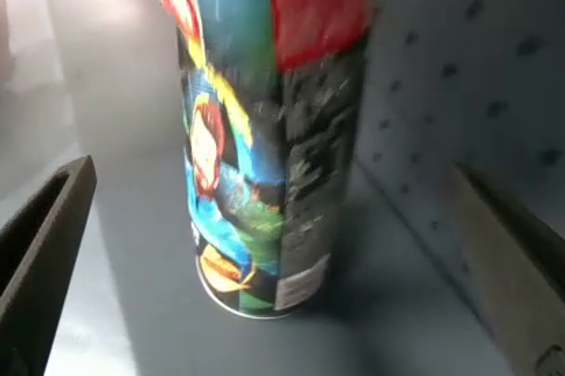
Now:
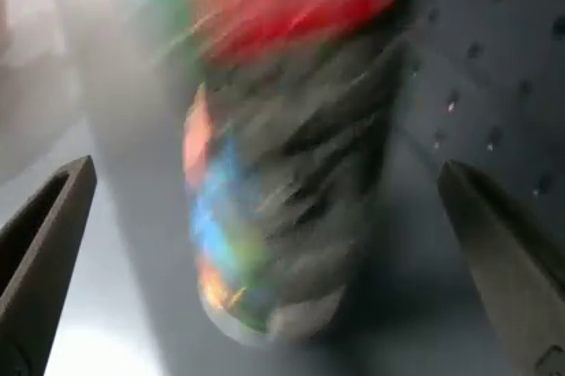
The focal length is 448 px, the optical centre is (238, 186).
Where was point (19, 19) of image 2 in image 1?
[21, 48]
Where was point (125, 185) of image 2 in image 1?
[116, 200]
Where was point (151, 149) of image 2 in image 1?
[141, 168]
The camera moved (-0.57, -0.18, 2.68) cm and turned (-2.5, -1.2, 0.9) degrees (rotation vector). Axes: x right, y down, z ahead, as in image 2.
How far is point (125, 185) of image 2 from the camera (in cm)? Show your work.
Same point in image 1: (116, 200)
Lens distortion: small
With the camera's turn undone = (116, 200) rotated by (2.5, 1.2, -0.9) degrees = (126, 182)
Disparity in y = 182 - 185 = -3 px, too small to triangulate
Estimated depth ≈ 25.7 cm
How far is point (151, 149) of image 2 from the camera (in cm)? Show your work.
Same point in image 1: (141, 168)
Lens distortion: small
With the camera's turn undone = (141, 168) rotated by (2.5, 1.2, -0.9) degrees = (150, 150)
Disparity in x = 150 - 151 = -1 px, too small to triangulate
Estimated depth ≈ 27.1 cm
